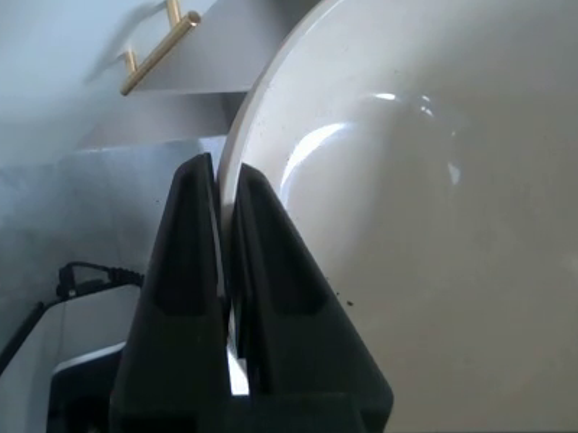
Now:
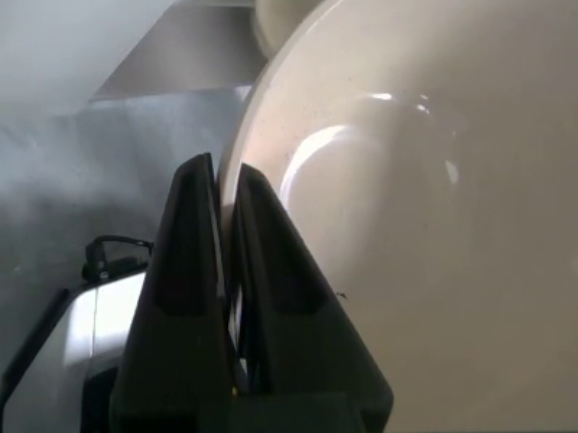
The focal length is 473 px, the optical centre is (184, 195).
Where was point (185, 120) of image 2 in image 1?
[152, 165]
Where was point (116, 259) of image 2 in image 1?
[84, 280]
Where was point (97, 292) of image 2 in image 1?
[64, 305]
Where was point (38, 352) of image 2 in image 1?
[16, 353]
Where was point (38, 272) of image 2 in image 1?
[22, 290]
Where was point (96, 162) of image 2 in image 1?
[74, 199]
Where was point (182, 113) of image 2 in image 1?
[150, 159]
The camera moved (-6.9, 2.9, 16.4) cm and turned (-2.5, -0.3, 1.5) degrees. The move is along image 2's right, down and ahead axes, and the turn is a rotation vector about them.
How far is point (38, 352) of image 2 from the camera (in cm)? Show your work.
In image 1: (16, 353)
Lens distortion: small
Corrected for the turn = (16, 353) rotated by (2.5, 0.3, -1.5) degrees = (25, 334)
Parallax in y = 334 - 352 = -18 px
Pixels from centre = 334 - 195 = 139 px
Depth = (focal length * move down - pixels from centre * move ahead) / parallax = (473 * 2.9 - 139 * 16.4) / (-18) = (1371.7 - 2279.6) / (-18) = -907.9 / (-18) = 50.4 cm
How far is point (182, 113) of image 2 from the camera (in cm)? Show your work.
In image 1: (150, 159)
Lens distortion: small
Corrected for the turn = (150, 159) rotated by (2.5, 0.3, -1.5) degrees = (151, 139)
Parallax in x = 151 - 182 = -31 px
Pixels from centre = 151 - 184 = -33 px
Depth = (focal length * move right - pixels from centre * move ahead) / parallax = (473 * (-6.9) - (-33) * 16.4) / (-31) = (-3263.7 - (-541.2)) / (-31) = -2722.5 / (-31) = 87.8 cm
